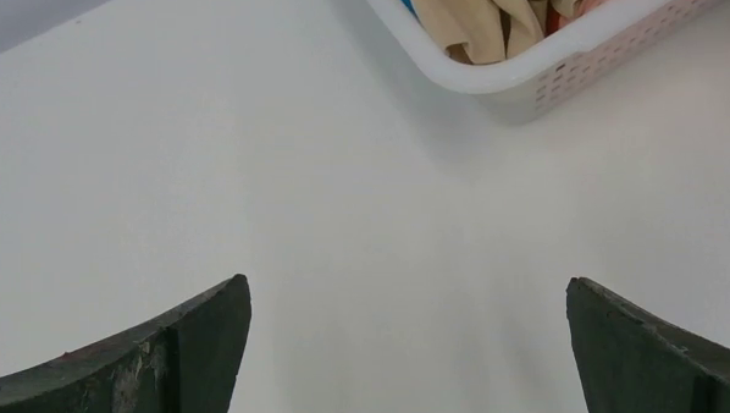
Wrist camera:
Q1. I want to know how far the point at column 227, row 5 is from the camera. Report lengths in millimeters.
A1. 488 millimetres

Q2. How far is the white basket at column 586, row 38 to the point at column 0, row 252? Report lengths in millimeters.
A2. 477 millimetres

Q3. If you measured straight from the point at column 498, row 397 to the point at column 228, row 181 with a ruler, what would you get? Report lengths in millimeters.
A3. 246 millimetres

